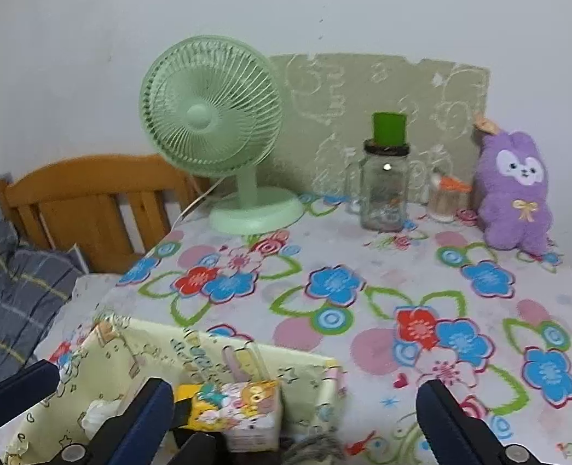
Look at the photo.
The range from the camera to the point at (96, 337) is 9 inches.
The camera's distance to the point at (301, 455) comes out to 6 inches.
Taking depth into account, the point at (96, 337) and the point at (425, 54) are 25 inches apart.
The image puts the point at (213, 265) at a depth of 19 inches.
